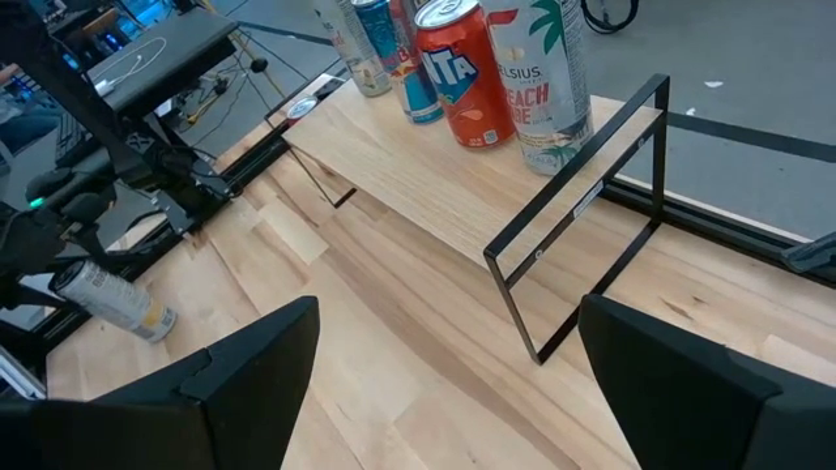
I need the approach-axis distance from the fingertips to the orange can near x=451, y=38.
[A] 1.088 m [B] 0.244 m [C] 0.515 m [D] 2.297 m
[B]
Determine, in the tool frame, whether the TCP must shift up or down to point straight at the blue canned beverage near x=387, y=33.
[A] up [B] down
[A]
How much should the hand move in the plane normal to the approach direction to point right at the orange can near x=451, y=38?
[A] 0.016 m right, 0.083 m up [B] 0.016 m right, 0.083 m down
[A]
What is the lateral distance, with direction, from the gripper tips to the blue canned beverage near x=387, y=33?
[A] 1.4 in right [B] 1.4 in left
[B]
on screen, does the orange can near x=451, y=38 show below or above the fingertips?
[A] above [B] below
[A]
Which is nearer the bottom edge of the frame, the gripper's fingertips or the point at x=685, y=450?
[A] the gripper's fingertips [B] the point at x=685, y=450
[B]
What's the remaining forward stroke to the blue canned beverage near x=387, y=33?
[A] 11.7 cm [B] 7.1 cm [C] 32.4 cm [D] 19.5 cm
[C]
